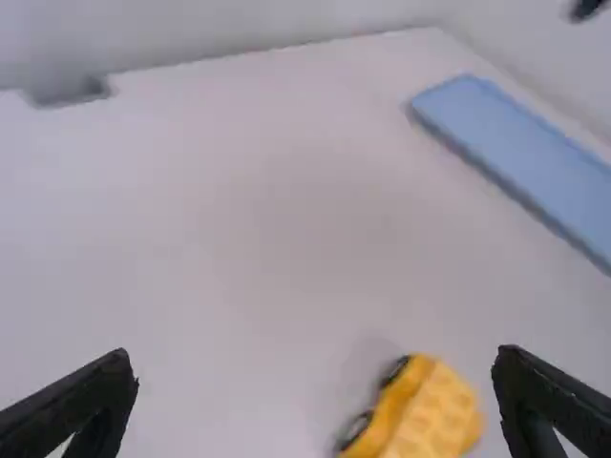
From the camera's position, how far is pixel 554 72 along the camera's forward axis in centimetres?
67.5

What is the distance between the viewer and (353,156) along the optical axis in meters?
0.416

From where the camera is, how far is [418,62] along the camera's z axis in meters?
0.683

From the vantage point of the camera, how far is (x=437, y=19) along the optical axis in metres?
0.809

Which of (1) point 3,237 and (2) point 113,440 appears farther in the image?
(1) point 3,237

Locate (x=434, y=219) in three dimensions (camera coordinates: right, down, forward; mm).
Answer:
(128, -14, 395)

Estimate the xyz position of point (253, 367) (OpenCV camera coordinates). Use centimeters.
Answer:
(-3.8, 8.4, 23.1)

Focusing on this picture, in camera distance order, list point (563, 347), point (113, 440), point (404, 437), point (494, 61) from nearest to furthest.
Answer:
1. point (113, 440)
2. point (404, 437)
3. point (563, 347)
4. point (494, 61)

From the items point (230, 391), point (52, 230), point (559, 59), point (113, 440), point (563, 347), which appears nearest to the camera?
point (113, 440)

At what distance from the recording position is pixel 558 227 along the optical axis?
1.539 feet

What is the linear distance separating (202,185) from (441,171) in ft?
0.973

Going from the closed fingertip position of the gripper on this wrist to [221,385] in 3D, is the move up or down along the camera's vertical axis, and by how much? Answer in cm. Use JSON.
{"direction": "down", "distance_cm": 5.5}

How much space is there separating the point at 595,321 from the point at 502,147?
0.282 meters

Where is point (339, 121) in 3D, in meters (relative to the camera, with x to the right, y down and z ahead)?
(0.031, -0.135, 0.452)

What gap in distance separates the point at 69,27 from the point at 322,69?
31.1 cm

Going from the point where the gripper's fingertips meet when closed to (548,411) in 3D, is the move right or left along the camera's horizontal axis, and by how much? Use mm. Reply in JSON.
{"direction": "right", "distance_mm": 46}

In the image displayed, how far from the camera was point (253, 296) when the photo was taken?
26.2cm

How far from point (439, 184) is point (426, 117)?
0.142m

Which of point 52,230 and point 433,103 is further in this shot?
point 433,103

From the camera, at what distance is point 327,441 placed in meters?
0.220

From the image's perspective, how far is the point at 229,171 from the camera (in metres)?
0.332

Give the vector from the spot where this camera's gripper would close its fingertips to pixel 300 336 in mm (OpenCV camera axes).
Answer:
(-10, 37, 161)

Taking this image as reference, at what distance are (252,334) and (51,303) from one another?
0.389ft

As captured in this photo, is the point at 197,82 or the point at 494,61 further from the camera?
the point at 494,61

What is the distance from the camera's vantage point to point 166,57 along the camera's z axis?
15.92 inches

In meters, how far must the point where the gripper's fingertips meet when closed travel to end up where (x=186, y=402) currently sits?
0.145

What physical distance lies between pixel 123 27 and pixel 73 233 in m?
0.223
